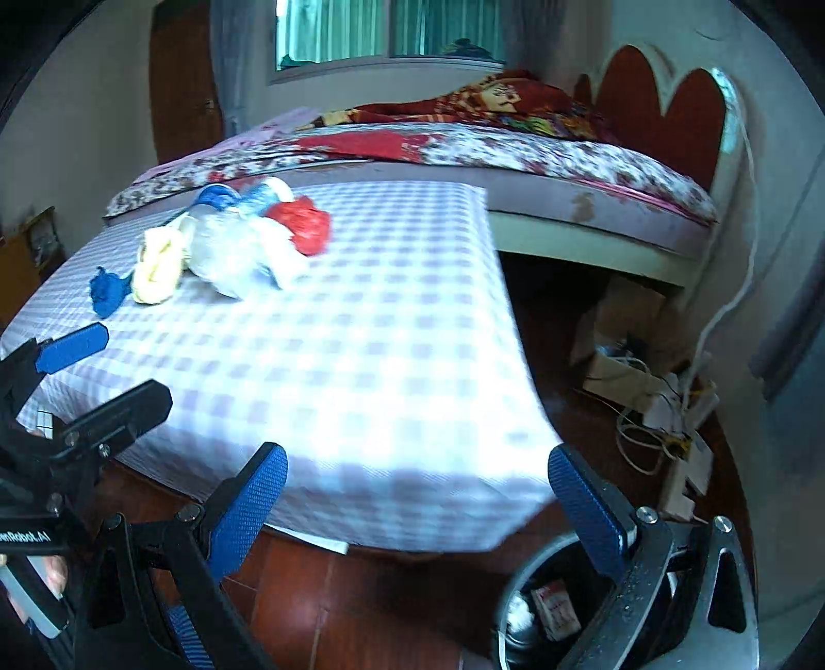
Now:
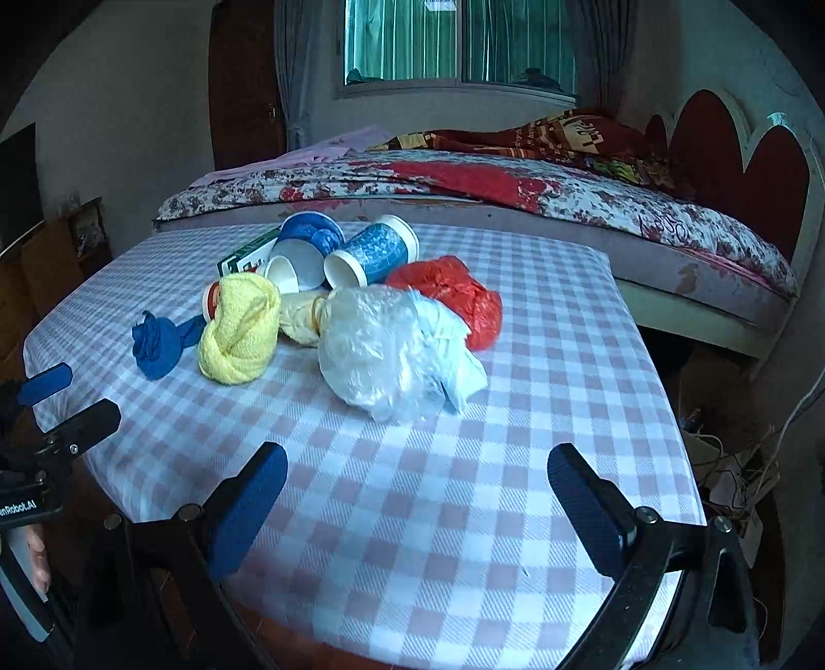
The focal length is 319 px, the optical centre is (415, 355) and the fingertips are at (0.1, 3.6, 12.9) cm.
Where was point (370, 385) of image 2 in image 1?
[216, 269]
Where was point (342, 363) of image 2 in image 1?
[202, 261]
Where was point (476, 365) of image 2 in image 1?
[297, 257]
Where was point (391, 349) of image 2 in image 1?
[230, 247]
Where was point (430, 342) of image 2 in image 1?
[260, 242]
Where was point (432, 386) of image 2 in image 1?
[260, 270]
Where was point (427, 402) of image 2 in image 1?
[259, 282]
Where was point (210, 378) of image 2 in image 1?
[140, 303]
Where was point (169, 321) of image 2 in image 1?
[115, 274]
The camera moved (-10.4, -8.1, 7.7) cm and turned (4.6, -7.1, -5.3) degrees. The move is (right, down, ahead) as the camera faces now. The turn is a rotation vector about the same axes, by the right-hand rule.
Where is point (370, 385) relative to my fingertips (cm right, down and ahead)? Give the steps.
Same point in image 1: (216, 269)
Lens distortion: too large to triangulate
Depth by eye ~ 15.7 cm
Right of the camera = (x - centre x) * depth / focal length = (370 - 415) * 15.7 / 319 = -2.2 cm
Down from the camera = (y - centre y) * depth / focal length = (385 - 355) * 15.7 / 319 = 1.5 cm
Offset = (right, down, depth) - fingertips = (-2.2, 1.5, 15.7) - (0.1, 3.6, 12.9) = (-2.3, -2.1, 2.8) cm
Between the fingers? no
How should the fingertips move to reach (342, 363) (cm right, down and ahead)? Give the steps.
Same point in image 1: (202, 261)
Lens distortion: too large to triangulate
Depth by eye ~ 15.4 cm
Right of the camera = (x - centre x) * depth / focal length = (342 - 415) * 15.4 / 319 = -3.5 cm
Down from the camera = (y - centre y) * depth / focal length = (363 - 355) * 15.4 / 319 = 0.4 cm
Offset = (right, down, depth) - fingertips = (-3.5, 0.4, 15.4) - (0.1, 3.6, 12.9) = (-3.6, -3.2, 2.5) cm
Between the fingers? no
